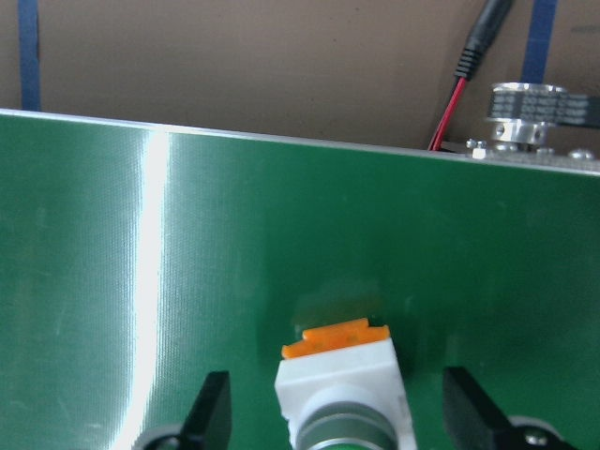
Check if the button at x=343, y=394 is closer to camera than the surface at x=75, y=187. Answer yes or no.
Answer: yes
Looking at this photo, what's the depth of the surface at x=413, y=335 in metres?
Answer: 0.160 m
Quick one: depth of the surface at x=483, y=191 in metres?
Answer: 0.147 m
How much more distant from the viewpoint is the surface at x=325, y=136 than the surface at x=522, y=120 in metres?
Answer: 0.047 m
